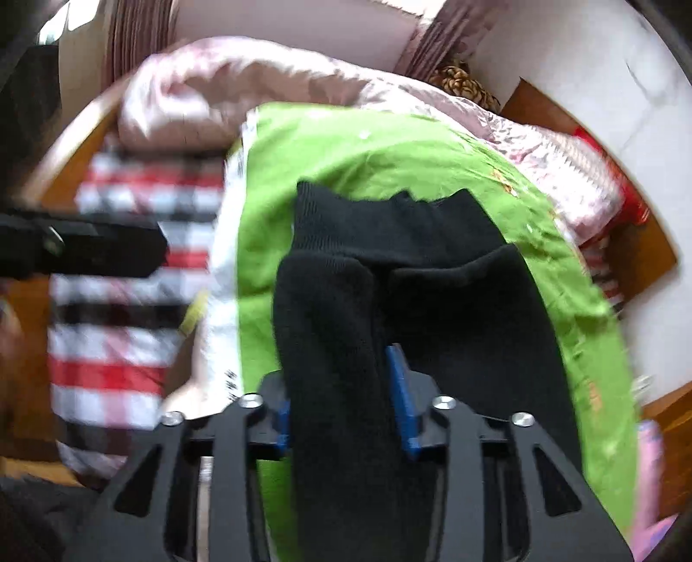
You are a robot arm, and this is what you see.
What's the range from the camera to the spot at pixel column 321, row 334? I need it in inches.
Roughly 4.2 inches
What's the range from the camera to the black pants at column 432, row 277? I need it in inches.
Roughly 5.2 inches
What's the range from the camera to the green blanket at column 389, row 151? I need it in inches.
Roughly 8.5 inches
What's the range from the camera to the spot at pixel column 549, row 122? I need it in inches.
Roughly 40.3 inches
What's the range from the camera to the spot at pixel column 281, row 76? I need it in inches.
Roughly 15.4 inches
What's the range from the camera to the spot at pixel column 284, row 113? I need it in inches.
Roughly 10.2 inches
